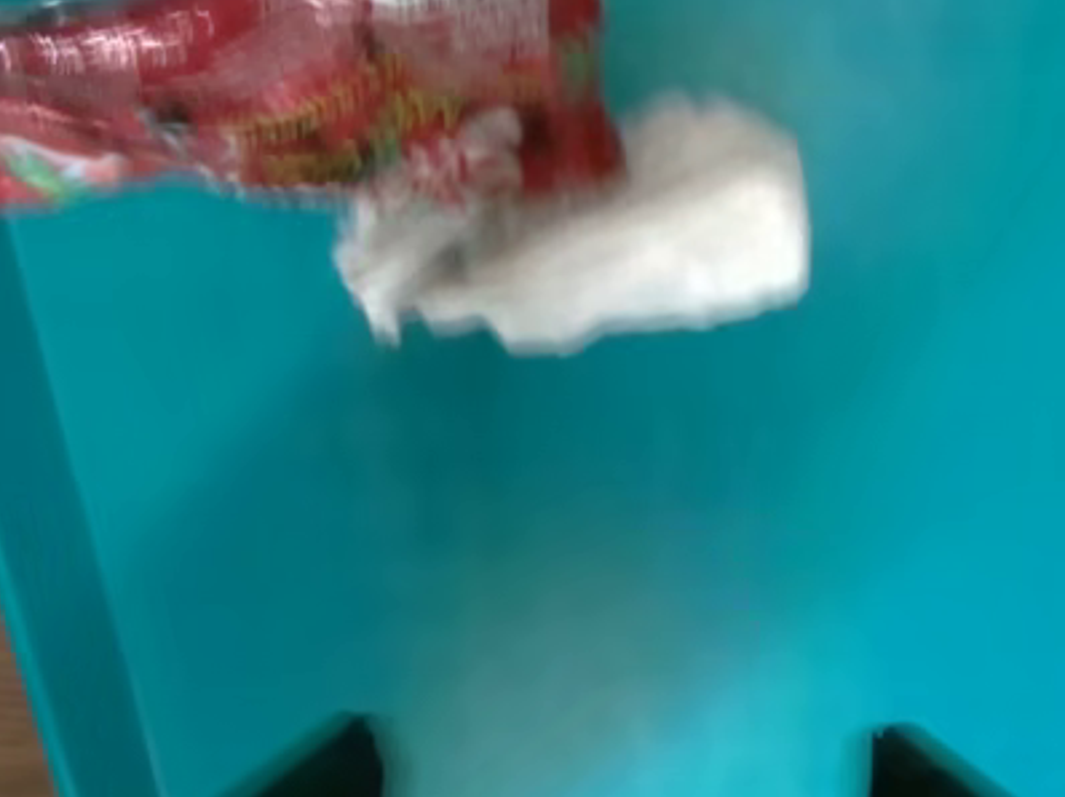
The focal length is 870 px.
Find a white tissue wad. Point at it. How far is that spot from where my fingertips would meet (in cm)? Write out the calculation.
Where the fingertips would meet: pixel (620, 760), depth ≈ 9.5 cm
White tissue wad: pixel (664, 252), depth ≈ 14.1 cm
Forward = object depth - fingertip depth = 14.1 - 9.5 = 4.6 cm
Right of the fingertips ≈ 0.7 cm
Down from the fingertips ≈ -6.6 cm
Distance = √(forward² + right² + down²) = √(4.6² + 0.7² + (-6.6)²) = 8.1 cm
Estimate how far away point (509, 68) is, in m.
0.143
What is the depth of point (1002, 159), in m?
0.175
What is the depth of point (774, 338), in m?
0.185
